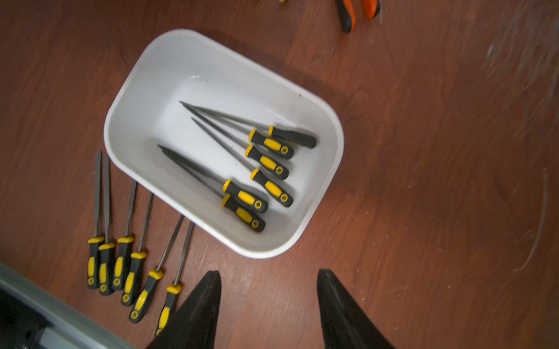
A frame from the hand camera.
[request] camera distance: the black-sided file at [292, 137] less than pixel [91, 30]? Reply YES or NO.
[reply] YES
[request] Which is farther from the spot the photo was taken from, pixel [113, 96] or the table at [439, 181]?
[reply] pixel [113, 96]
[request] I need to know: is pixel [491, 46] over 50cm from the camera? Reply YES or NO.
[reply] NO
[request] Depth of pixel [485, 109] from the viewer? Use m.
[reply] 0.247m
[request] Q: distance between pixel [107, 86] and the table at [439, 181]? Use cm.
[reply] 47.4cm
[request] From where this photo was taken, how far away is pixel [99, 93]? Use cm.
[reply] 29.2cm
